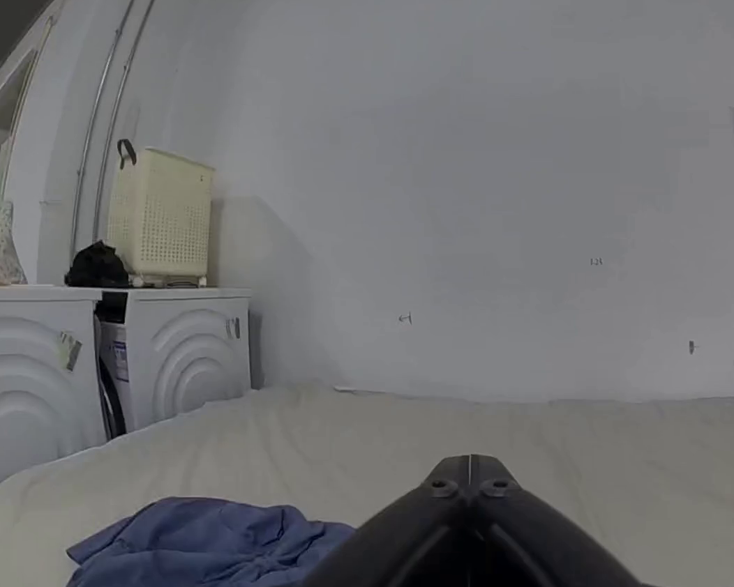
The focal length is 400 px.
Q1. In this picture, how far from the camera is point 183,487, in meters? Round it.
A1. 0.61 m

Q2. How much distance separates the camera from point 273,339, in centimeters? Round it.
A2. 161 cm

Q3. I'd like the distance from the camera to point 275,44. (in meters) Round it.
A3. 1.67 m

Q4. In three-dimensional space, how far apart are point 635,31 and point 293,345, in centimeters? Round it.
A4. 181 cm

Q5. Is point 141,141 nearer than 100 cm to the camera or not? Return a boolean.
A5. false

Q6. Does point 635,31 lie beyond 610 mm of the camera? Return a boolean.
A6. true

